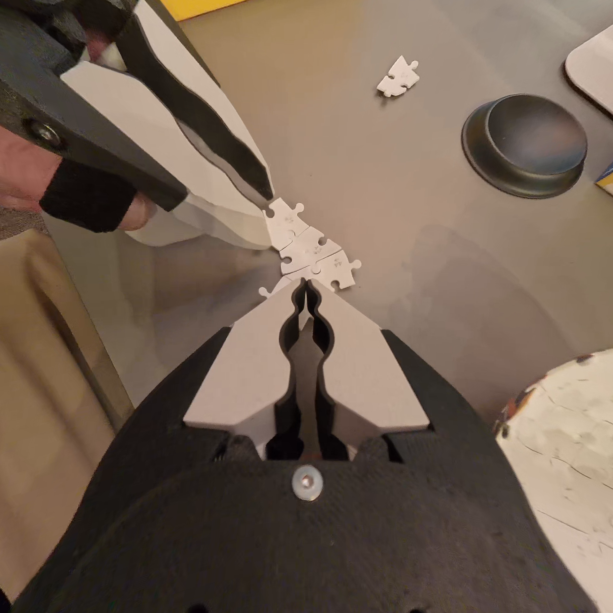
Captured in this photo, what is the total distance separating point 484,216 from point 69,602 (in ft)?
0.779

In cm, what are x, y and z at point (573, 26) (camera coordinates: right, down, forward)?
(24.2, -25.4, 23.3)

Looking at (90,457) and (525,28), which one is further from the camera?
(525,28)

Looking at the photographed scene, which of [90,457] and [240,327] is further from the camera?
[90,457]

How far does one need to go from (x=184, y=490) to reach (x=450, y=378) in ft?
0.486

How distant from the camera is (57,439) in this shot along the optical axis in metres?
0.145

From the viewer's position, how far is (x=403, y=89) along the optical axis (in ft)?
0.666

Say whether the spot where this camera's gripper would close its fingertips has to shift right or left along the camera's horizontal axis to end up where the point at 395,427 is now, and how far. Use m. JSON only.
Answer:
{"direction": "right", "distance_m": 0.022}

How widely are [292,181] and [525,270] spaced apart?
16.8cm

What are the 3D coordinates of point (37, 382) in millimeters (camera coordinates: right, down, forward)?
(-160, 45, 153)

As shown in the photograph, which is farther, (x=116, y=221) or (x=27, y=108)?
(x=116, y=221)

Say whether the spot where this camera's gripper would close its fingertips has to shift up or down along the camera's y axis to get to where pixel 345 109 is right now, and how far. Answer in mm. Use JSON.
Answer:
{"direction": "up", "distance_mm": 137}

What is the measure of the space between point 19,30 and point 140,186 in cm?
4.0

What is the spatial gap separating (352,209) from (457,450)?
0.155 m

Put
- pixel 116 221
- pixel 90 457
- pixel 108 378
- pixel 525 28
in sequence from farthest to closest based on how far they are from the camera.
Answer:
pixel 525 28 → pixel 108 378 → pixel 90 457 → pixel 116 221

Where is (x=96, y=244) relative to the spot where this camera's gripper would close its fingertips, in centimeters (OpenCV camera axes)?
(-13.4, -2.5, 1.1)

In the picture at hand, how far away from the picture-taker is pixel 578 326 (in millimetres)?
161

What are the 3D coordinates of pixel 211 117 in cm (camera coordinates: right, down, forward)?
(-4.6, -9.1, 12.4)

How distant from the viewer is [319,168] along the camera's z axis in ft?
0.607

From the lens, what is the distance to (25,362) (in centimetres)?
15.5

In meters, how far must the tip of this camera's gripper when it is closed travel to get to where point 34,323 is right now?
0.177

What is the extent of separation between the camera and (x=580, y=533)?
12.7cm

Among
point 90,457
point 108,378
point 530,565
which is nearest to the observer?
point 530,565

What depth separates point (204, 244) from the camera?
167mm

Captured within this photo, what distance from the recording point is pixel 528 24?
0.231 m

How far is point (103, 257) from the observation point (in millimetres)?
162

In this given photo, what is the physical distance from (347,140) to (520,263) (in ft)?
0.486
